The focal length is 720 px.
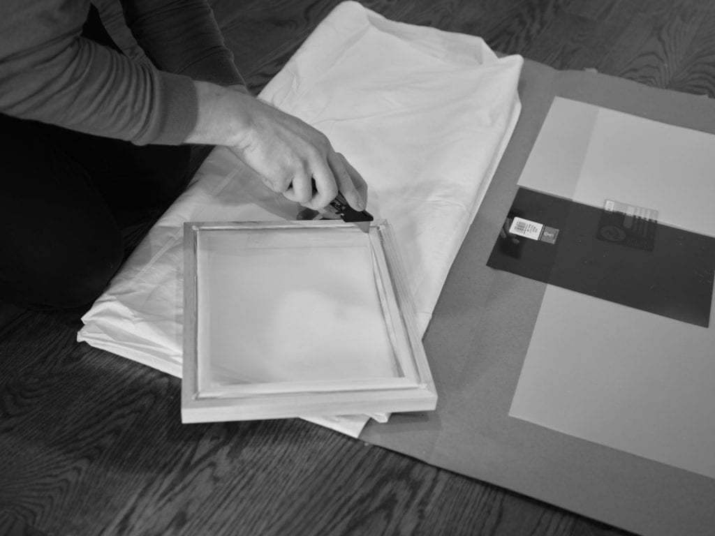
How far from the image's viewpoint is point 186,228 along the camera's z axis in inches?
43.6

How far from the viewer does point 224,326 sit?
996mm

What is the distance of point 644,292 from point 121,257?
85cm

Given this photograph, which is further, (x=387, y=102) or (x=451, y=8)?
(x=451, y=8)

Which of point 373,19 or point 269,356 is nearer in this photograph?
point 269,356

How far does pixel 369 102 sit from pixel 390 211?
321mm

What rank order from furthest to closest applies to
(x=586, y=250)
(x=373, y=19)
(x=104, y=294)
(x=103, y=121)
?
1. (x=373, y=19)
2. (x=586, y=250)
3. (x=104, y=294)
4. (x=103, y=121)

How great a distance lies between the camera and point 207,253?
1.08 m

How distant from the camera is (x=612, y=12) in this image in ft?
6.65

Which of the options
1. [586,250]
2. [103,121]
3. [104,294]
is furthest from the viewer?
[586,250]

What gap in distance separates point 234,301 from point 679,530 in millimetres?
665

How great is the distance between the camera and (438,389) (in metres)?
1.05

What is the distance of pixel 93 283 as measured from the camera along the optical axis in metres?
1.06

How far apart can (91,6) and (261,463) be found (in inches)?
32.6

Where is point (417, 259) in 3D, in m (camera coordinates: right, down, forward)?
(0.10, -0.01, 1.18)

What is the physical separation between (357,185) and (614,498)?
0.58 metres

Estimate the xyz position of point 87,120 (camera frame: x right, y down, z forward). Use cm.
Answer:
(-33, -18, 87)

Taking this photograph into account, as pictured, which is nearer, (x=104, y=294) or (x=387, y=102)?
(x=104, y=294)

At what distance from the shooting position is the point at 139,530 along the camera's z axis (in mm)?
874

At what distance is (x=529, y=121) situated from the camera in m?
1.53

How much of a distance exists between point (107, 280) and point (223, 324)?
0.73 ft

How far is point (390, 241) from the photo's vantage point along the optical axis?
1.14 metres

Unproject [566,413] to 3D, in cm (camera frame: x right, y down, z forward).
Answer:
(30, 21, 103)
